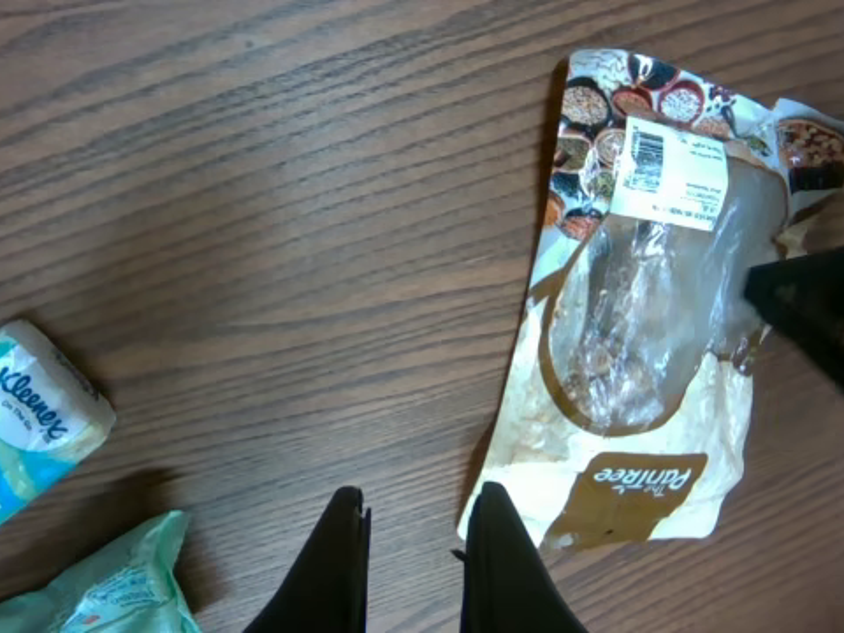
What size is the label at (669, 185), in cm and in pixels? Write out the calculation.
Real span ≈ 3.9 cm
Opposite edges: (661, 222), (683, 132)
Apparent span = sqrt((683 - 661)^2 + (222 - 132)^2) = 93 px
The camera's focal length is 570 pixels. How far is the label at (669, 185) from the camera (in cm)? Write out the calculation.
Distance = focal length * real span / apparent span = 570 * 3.9 / 93 = 23.9 cm
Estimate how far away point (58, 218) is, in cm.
20.9
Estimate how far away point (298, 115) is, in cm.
22.1
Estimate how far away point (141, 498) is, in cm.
23.8
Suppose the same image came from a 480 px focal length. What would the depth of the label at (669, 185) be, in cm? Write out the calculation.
Distance = focal length * real span / apparent span = 480 * 3.9 / 93 = 20.1 cm
